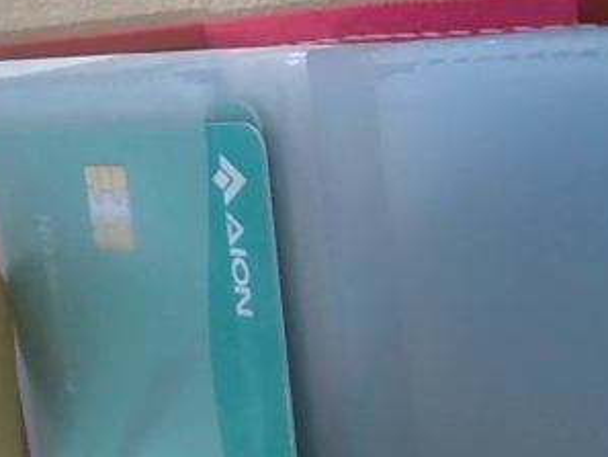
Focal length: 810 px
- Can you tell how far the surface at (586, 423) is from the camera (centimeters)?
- 7.4 cm
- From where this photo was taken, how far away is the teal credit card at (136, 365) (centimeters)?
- 10.8 cm
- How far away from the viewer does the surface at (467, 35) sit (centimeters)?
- 7.5 cm
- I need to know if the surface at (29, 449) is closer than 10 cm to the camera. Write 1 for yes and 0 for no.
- 0
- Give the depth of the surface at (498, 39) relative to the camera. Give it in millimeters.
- 71 mm
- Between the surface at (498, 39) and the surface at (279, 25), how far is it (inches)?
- 1.1 in
